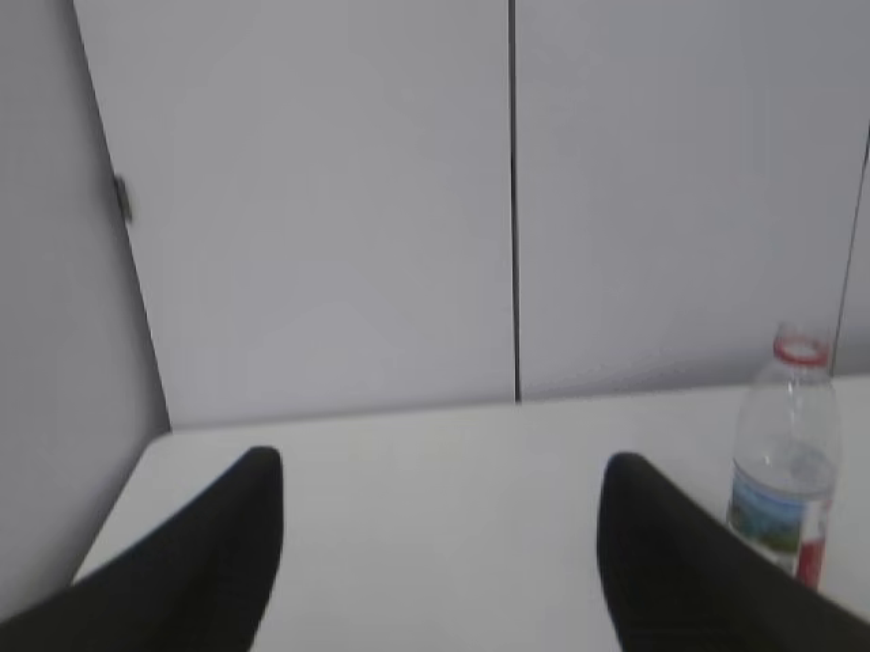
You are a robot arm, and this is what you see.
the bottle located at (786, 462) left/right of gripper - right
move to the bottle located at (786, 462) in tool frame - right 21.5 cm, then down 17.0 cm, then forward 25.7 cm
